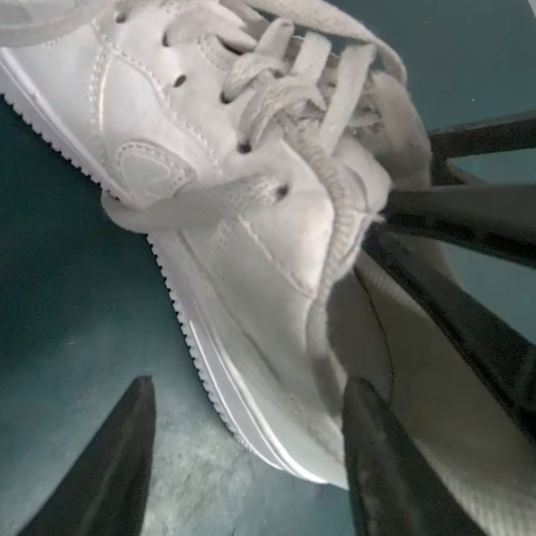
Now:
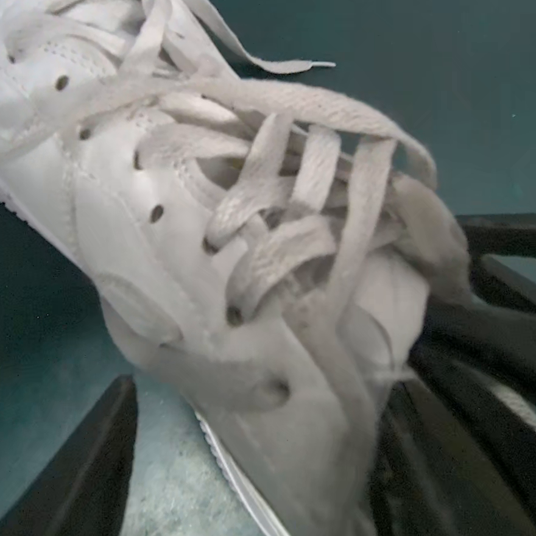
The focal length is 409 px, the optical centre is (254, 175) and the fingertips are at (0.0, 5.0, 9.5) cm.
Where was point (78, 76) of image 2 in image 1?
out of view
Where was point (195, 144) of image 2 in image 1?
[215, 24]
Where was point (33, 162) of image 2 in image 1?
[68, 49]
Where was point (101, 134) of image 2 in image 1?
[135, 19]
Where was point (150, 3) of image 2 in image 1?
out of view
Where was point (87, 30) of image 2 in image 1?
out of view
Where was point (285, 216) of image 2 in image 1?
[288, 75]
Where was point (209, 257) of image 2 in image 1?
[224, 105]
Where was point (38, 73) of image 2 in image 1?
out of view
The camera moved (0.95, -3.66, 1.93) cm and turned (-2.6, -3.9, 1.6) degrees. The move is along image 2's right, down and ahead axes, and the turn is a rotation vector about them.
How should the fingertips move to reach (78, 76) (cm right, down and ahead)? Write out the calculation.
Match in image 1: out of view, so can't triangulate
Depth by eye ≈ 9.8 cm
Right of the camera ≈ -4.2 cm
Down from the camera ≈ -2.2 cm
From the fingertips = (right, down, depth) - fingertips = (-4.2, -2.2, 9.8) - (0.0, 5.0, 9.5) = (-4.2, -7.2, 0.3) cm
If I closed now, would that point be between the fingertips? no
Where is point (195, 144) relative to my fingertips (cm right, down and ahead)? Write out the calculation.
Match in image 1: (215, 24)
Lens distortion: small
With the camera's turn undone = (215, 24) rotated by (2.6, 3.9, -1.6) degrees = (238, 4)
Disparity in y = 4 - 144 = -140 px
Pixels from centre = 4 - 175 = -171 px
Depth = (focal length * move down - pixels from centre * move ahead) / disparity = (409 * (-3.66) - (-171) * 1.93) / (-140) = (-1496.94 - (-330.03)) / (-140) = -1166.91 / (-140) = 8.3 cm
Right of the camera = (x - centre x) * depth / focal length = (195 - 254) * 8.3 / 409 = -1.2 cm
Down from the camera = (y - centre y) * depth / focal length = (144 - 175) * 8.3 / 409 = -0.6 cm
From the fingertips = (right, down, depth) - fingertips = (-1.2, -0.6, 8.3) - (0.0, 5.0, 9.5) = (-1.2, -5.6, -1.2) cm
If I closed now, would that point be between the fingertips? no
